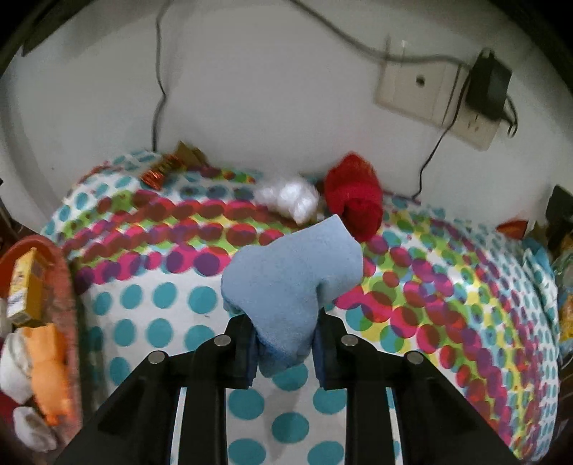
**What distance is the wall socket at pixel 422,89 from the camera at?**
6.2 inches

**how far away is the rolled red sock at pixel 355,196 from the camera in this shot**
7.2 inches

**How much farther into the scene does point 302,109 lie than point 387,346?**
2.6 inches

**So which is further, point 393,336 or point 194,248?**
point 194,248

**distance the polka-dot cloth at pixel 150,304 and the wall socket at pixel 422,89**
13.2 inches

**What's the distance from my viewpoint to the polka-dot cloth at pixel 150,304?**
6.1 inches

